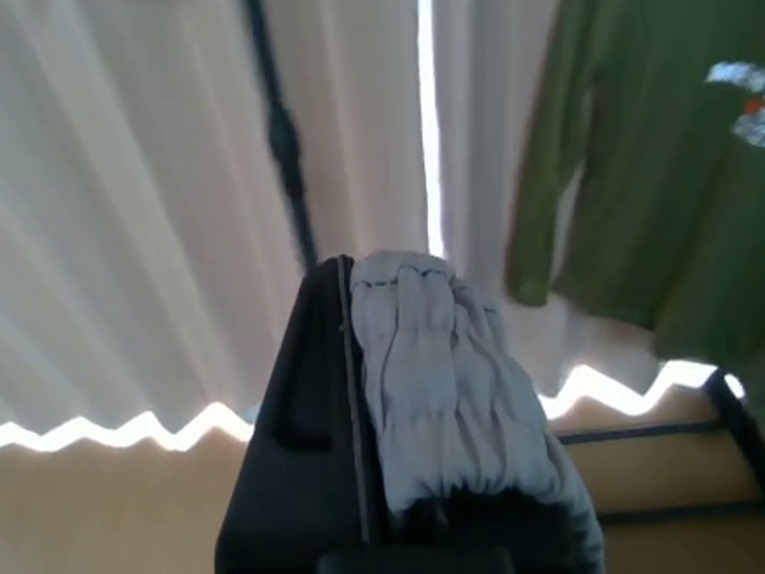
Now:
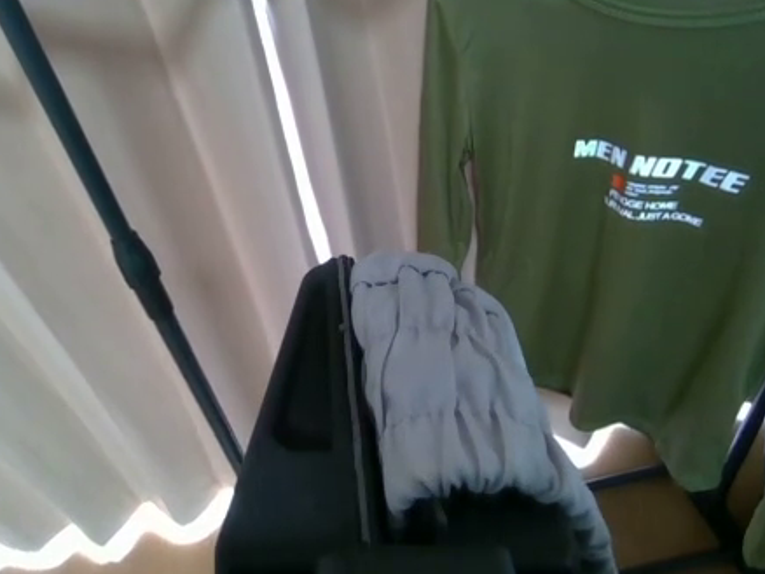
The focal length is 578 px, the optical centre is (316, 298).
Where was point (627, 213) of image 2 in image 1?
[753, 140]
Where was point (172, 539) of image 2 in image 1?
[238, 436]
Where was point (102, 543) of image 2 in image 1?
[173, 431]
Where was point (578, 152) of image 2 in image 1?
[712, 78]
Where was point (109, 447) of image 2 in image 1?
[193, 340]
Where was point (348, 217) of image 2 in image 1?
[463, 131]
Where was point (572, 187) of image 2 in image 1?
[697, 114]
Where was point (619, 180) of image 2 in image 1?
[752, 106]
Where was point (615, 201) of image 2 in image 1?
[743, 127]
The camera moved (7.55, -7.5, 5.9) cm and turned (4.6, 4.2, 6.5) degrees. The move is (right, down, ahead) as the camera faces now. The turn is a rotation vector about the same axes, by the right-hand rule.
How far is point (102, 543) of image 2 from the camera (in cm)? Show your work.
In image 1: (173, 431)
Lens distortion: small
With the camera's turn undone = (173, 431) rotated by (-4.6, -4.2, -6.5) degrees = (143, 503)
Shift in x = 143 - 102 = 41 px
Pixels from centre = 143 - 316 = -173 px
Depth = (focal length × move right - pixels from centre × move ahead) / shift = (578 × 7.55 - (-173) × 5.9) / 41 = (4363.9 - (-1020.7)) / 41 = 5384.6 / 41 = 131.3 cm
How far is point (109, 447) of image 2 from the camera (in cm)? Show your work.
In image 1: (193, 340)
Lens distortion: small
With the camera's turn undone = (193, 340) rotated by (-4.6, -4.2, -6.5) degrees = (155, 405)
Shift in x = 155 - 109 = 46 px
Pixels from centre = 155 - 316 = -161 px
Depth = (focal length × move right - pixels from centre × move ahead) / shift = (578 × 7.55 - (-161) × 5.9) / 46 = (4363.9 - (-949.9)) / 46 = 5313.8 / 46 = 115.5 cm
